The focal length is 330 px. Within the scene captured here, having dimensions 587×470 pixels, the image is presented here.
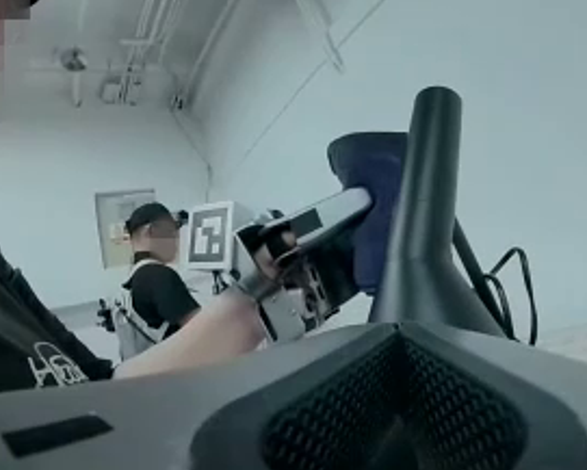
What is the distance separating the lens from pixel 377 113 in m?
1.287

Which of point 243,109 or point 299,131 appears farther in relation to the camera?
point 243,109

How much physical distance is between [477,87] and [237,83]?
1928mm

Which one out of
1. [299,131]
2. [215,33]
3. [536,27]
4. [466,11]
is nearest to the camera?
[536,27]

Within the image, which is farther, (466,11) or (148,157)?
(148,157)

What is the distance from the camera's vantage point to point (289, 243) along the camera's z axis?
317 mm

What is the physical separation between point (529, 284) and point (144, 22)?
276.2 cm

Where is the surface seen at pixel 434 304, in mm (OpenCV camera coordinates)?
(70, 38, 159)

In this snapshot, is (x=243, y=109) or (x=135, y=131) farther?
(x=135, y=131)

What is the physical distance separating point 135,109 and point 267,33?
163.3cm

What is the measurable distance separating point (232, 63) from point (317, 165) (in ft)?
4.315

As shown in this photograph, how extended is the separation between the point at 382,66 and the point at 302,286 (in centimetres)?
121.9

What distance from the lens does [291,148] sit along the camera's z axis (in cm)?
189.5

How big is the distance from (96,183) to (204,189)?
35.80 inches

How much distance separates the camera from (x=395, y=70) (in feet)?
3.822

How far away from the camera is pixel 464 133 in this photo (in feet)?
3.159

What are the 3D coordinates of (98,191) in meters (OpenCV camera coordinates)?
(-1.580, -0.284, 2.611)

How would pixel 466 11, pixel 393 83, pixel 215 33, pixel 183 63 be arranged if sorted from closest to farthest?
pixel 466 11 < pixel 393 83 < pixel 215 33 < pixel 183 63

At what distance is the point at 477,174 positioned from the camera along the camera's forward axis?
954 millimetres

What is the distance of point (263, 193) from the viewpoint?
89.55 inches

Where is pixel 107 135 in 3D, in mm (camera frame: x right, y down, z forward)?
(-1648, -775, 2736)

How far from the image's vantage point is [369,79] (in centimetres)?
129.4

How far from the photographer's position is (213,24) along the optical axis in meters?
2.398
